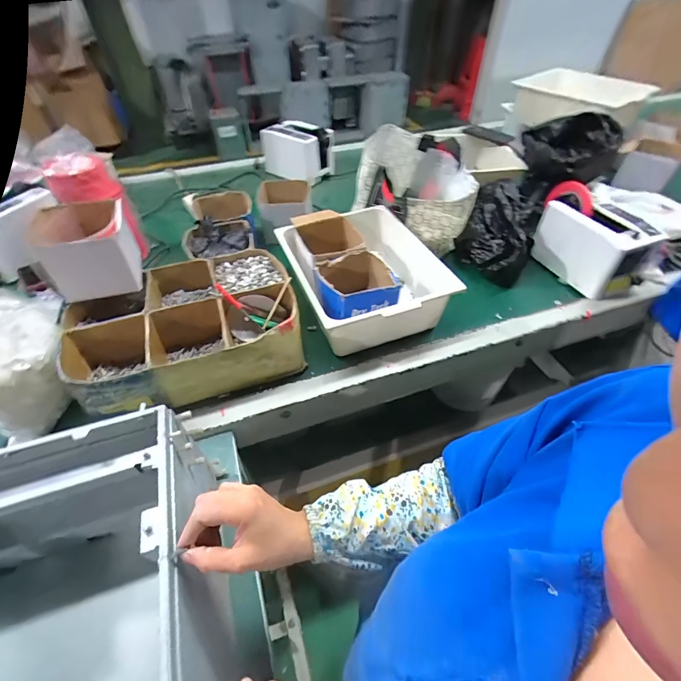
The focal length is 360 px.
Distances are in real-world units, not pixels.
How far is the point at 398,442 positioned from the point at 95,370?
3.110ft

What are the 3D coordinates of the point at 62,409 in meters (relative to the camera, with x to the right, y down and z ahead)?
(-0.481, 0.119, 0.617)

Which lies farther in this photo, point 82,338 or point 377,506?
point 82,338

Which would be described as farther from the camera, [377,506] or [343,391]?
[343,391]

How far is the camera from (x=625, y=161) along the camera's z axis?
42.14 inches

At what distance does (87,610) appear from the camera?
45.8 centimetres

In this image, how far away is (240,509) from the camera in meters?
0.319

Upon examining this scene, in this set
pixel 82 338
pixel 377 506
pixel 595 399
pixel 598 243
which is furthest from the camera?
pixel 598 243

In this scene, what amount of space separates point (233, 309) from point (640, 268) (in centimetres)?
90.4

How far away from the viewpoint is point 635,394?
0.681ft

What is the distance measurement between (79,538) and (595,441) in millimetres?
633

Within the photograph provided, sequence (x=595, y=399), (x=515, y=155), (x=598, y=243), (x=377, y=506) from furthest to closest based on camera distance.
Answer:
(x=515, y=155), (x=598, y=243), (x=377, y=506), (x=595, y=399)

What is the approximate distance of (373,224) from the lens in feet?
2.887

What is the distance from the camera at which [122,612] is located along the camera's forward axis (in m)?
0.457

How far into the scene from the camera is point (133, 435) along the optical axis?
0.437 meters

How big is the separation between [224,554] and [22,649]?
1.200 feet

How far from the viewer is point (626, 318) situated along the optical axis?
84.3 centimetres

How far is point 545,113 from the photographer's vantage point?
1.172 meters

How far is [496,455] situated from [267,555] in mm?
222

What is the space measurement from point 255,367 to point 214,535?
1.118 ft

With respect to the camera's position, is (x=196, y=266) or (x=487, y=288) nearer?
(x=196, y=266)

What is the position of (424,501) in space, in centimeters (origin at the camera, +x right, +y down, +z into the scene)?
(8.6, 16.4, 36.2)

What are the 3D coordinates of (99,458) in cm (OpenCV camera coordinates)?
(-28.5, 14.0, 42.1)
